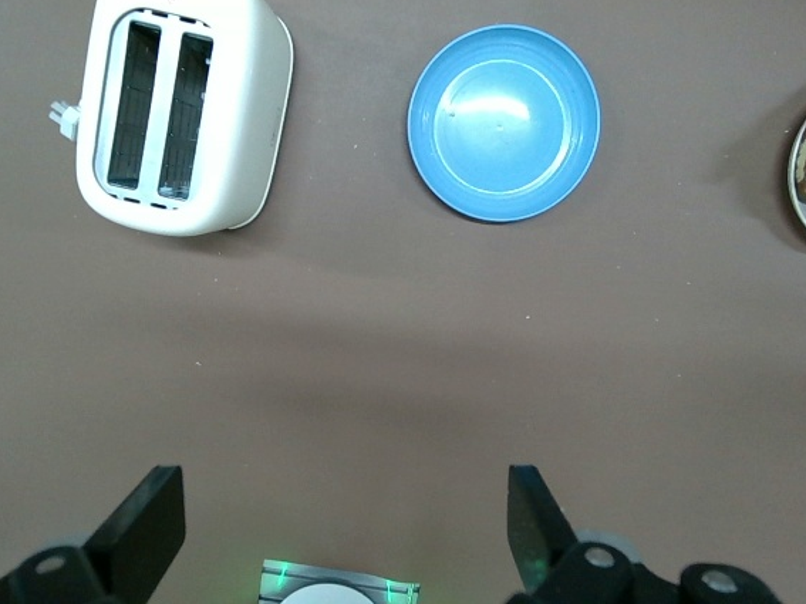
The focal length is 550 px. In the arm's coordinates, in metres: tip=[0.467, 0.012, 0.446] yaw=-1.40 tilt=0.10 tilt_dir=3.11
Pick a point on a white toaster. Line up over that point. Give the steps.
White toaster: pixel (174, 127)
Where the gripper would land: (381, 249)
Offset right in the image ≈ -0.166 m
Offset up in the image ≈ 0.125 m
Image right, in the arm's axes = (cos(yaw), sin(yaw)) = (cos(-1.40), sin(-1.40)) = (0.170, -0.985)
Image up, in the arm's axes = (-sin(yaw), cos(yaw)) = (0.985, 0.170)
Move = offset right × image right + offset up × image up = -0.166 × (0.170, -0.985) + 0.125 × (0.985, 0.170) = (0.095, 0.185) m
Goal = tip + move = (0.467, 0.012) + (0.095, 0.185) = (0.562, 0.197) m
Length of the move = √(0.095² + 0.185²) = 0.208 m
Lined up already (within 0.02 m)? 0.208 ≥ 0.02, so no
